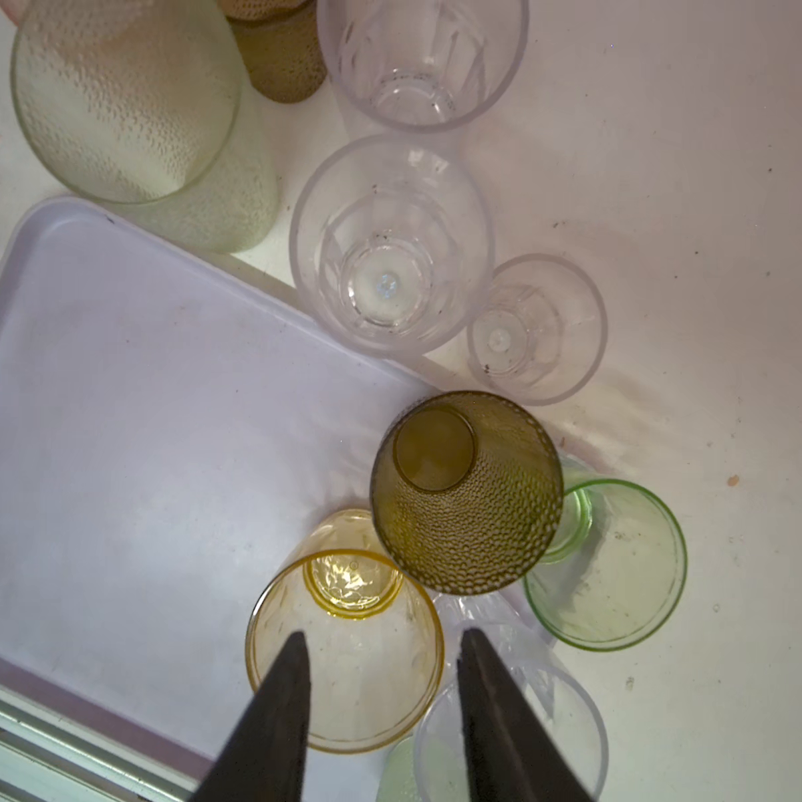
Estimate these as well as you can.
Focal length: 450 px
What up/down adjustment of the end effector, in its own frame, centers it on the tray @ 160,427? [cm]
down 4.9 cm

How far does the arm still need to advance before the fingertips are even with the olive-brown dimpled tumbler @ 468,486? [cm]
approx. 8.5 cm

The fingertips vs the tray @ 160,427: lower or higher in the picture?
lower

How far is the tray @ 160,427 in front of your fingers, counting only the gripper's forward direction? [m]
approx. 0.176 m

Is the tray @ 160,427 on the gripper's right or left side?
left

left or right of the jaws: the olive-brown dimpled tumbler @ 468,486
right

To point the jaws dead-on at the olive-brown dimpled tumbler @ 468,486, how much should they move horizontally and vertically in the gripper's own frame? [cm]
right 3.8 cm, then down 2.3 cm

